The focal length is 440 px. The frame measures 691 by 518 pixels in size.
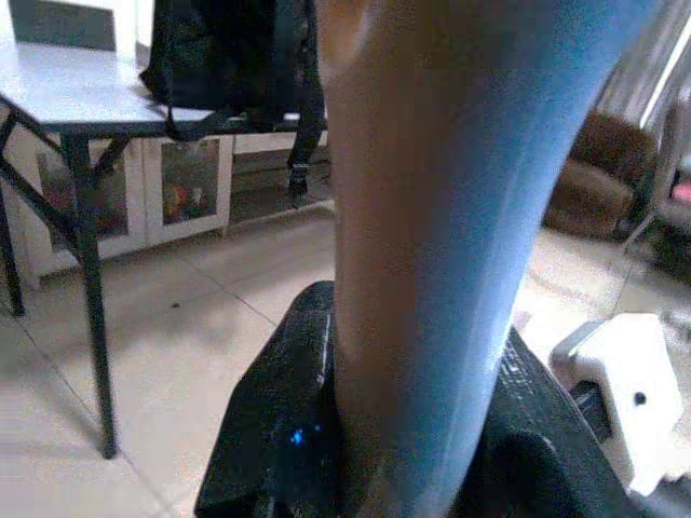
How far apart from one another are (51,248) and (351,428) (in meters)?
1.343

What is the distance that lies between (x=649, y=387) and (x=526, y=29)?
171mm

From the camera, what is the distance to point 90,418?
35.39 inches

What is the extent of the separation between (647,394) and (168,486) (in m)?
0.886

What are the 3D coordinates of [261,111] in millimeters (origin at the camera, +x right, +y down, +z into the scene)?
(-145, -244, 720)

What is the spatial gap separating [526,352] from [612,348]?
119 mm

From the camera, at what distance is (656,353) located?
0.173 m

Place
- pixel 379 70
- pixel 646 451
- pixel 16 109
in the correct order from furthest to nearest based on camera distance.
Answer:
1. pixel 16 109
2. pixel 646 451
3. pixel 379 70

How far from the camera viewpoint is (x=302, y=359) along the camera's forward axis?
0.064m

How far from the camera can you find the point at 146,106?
677 millimetres

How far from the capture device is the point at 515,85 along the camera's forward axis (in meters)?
0.049

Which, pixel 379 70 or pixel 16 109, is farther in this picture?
pixel 16 109

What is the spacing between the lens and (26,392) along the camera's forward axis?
91.5cm

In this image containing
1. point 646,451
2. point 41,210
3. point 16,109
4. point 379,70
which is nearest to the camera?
point 379,70

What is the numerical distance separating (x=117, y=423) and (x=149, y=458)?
0.110m

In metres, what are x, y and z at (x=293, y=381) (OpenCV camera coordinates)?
(-0.008, 0.017, 0.061)

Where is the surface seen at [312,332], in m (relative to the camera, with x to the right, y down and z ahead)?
(-0.006, 0.012, 0.070)

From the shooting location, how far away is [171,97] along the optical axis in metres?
0.651

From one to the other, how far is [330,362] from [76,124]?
62.9 centimetres

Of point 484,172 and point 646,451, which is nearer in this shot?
point 484,172

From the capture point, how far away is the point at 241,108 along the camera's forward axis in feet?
2.371

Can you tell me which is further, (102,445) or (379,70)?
(102,445)

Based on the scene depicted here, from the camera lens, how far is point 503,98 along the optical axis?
1.96 inches
